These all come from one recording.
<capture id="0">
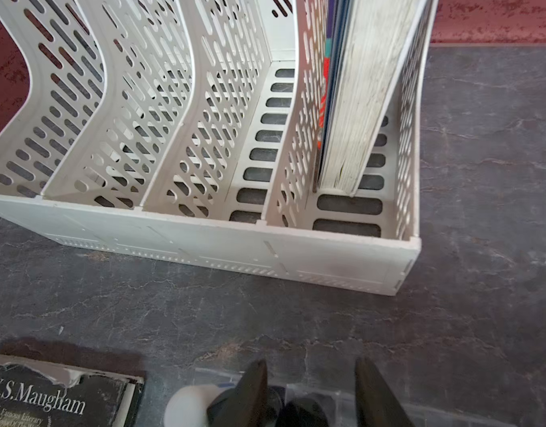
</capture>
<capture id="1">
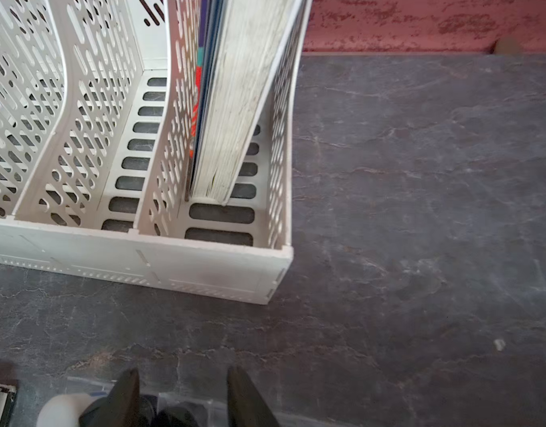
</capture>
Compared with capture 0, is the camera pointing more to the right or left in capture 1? right
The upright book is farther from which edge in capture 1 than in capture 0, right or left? right
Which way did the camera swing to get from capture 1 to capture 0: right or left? left
